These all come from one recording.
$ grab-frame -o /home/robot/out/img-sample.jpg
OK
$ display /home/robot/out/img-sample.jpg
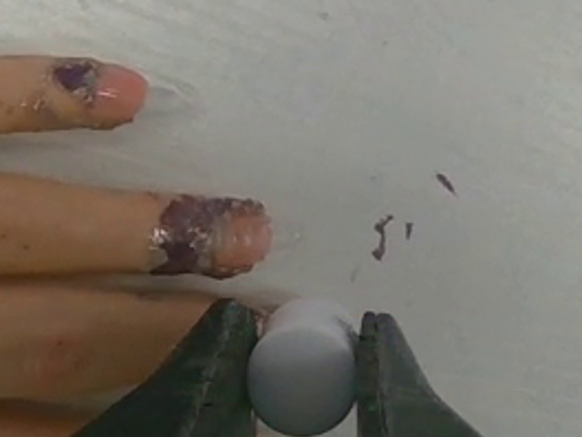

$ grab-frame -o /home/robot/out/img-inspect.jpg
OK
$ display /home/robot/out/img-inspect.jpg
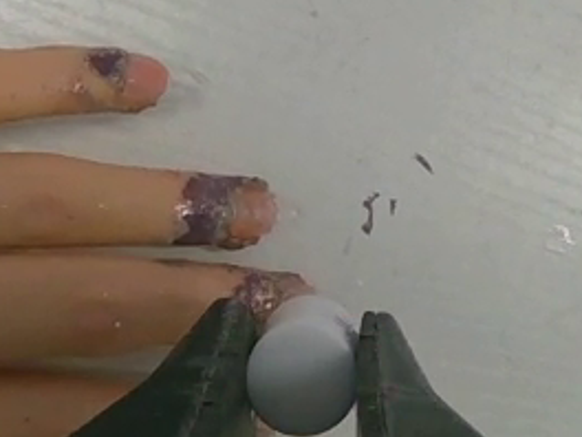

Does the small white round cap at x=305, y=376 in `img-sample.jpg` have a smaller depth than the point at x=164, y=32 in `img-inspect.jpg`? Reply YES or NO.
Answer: YES
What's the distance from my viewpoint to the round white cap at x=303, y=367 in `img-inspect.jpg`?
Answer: 12.8 centimeters
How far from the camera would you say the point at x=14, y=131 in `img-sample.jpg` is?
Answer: 14.4 centimeters
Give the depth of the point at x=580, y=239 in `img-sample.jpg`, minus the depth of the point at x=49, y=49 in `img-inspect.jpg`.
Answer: 3.2 centimeters
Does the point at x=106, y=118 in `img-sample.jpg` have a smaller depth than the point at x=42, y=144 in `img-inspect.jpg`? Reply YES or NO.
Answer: YES
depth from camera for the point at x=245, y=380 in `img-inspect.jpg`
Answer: 12.1 centimeters
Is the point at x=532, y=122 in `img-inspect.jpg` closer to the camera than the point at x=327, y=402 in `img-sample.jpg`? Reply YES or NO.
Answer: NO
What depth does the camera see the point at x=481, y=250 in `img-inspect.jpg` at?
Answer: 21.1 centimeters
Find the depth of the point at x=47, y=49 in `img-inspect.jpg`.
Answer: 16.0 centimeters
